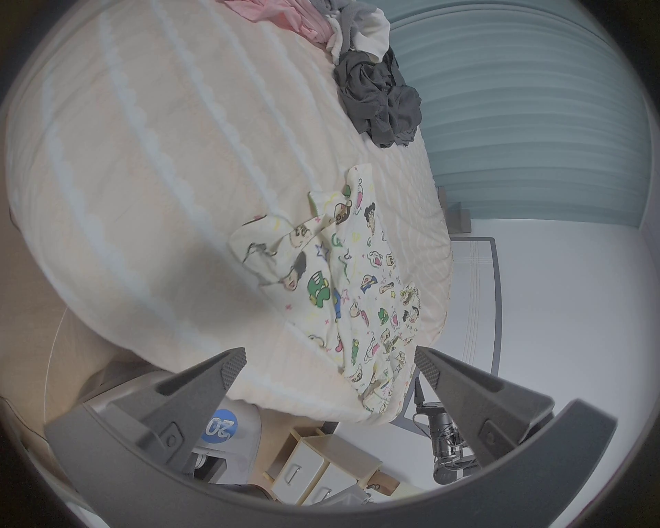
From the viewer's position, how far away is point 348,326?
0.868 feet

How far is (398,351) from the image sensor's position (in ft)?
1.650

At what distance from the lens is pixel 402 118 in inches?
16.13

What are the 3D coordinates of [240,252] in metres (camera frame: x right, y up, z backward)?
(-0.081, 0.011, -0.155)

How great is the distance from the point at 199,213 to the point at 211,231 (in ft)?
0.064

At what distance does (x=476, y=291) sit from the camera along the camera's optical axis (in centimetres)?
98.3

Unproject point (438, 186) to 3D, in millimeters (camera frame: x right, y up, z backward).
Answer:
(1034, 728, -1433)

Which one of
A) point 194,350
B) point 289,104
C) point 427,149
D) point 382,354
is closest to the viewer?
point 194,350

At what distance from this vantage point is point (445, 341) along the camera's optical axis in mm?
890

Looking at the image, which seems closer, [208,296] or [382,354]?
[208,296]

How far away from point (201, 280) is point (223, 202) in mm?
75

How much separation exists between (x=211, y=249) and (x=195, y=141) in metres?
0.104

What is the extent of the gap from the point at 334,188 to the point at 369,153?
180 mm

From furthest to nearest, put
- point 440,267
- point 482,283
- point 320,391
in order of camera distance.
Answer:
point 482,283 > point 440,267 > point 320,391

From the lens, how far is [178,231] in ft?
0.395

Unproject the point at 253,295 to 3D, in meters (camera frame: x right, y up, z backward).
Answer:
(-0.077, -0.032, -0.174)

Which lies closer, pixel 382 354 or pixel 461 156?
pixel 382 354

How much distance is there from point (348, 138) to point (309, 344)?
0.363m

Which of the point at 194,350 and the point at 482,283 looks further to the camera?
the point at 482,283

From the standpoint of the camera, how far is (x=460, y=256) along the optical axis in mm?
1210

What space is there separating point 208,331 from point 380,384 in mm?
385

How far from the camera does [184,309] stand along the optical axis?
12.5 centimetres

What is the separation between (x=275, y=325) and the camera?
19.4cm
